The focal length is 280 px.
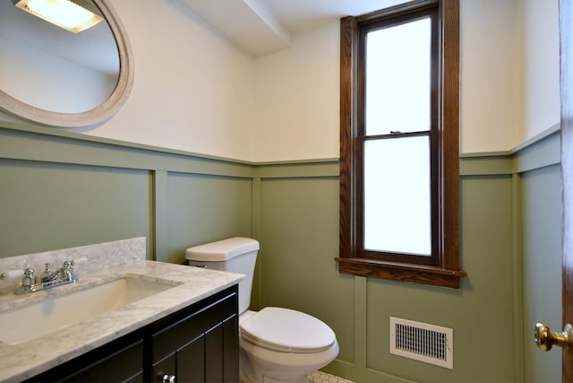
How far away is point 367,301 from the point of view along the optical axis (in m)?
1.67

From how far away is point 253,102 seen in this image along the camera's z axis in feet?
6.79

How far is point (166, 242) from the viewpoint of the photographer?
4.62ft

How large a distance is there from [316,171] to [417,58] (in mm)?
891

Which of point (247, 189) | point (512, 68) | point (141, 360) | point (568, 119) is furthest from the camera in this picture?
point (247, 189)

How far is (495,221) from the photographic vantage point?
55.4 inches

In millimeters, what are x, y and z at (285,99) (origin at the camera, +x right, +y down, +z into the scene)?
(-9, -650, 1948)

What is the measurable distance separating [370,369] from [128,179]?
67.2 inches

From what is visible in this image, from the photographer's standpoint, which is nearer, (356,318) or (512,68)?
(512,68)

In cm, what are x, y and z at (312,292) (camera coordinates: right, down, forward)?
(17, 68, 185)

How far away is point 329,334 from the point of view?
136 cm

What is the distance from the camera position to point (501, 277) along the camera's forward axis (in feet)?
4.58

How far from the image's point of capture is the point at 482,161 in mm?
1427

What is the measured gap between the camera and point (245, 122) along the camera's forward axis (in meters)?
2.00

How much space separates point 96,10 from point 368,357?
2222 millimetres

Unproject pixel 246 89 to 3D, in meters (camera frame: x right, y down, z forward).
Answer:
(-0.29, -0.74, 2.00)

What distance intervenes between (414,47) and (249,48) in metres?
1.09

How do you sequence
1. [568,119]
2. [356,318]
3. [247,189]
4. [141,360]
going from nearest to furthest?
[568,119] < [141,360] < [356,318] < [247,189]

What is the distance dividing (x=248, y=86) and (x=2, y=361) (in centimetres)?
187

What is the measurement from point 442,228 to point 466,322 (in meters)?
0.50

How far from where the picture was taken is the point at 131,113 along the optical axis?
1.27m

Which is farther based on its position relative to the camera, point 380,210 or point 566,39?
point 380,210
